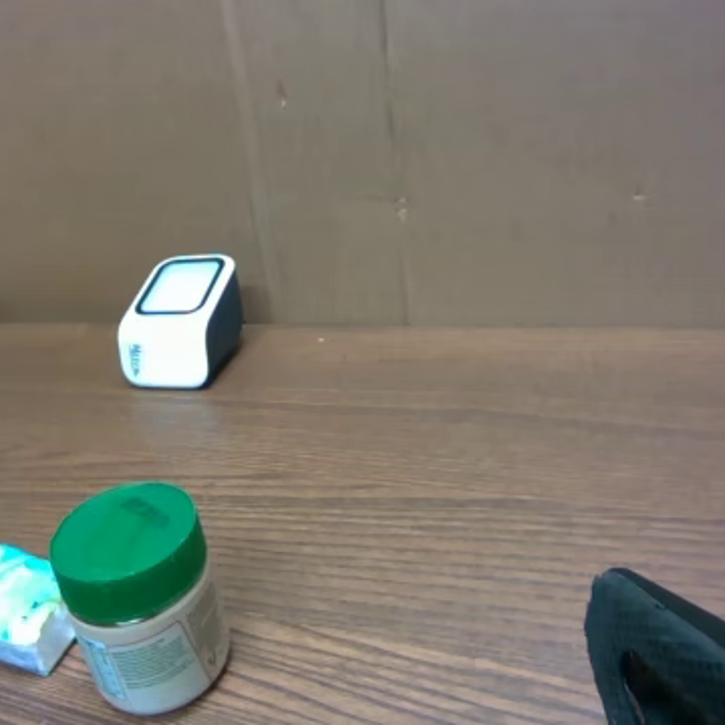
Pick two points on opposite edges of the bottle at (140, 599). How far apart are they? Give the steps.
Real size ≈ 6.0 cm
Edges: (73, 622), (212, 575)
Size in the image = √((212 - 73)² + (622 - 575)²) = 147 px
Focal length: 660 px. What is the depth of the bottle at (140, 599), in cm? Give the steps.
Distance = focal length · real size / size in the image = 660 · 6.0 / 147 = 26.9 cm
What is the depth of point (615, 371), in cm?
50.2
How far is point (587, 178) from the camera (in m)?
0.528
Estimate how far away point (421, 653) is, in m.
0.302
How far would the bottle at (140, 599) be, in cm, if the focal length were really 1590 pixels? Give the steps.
Distance = focal length · real size / size in the image = 1590 · 6.0 / 147 = 64.9 cm
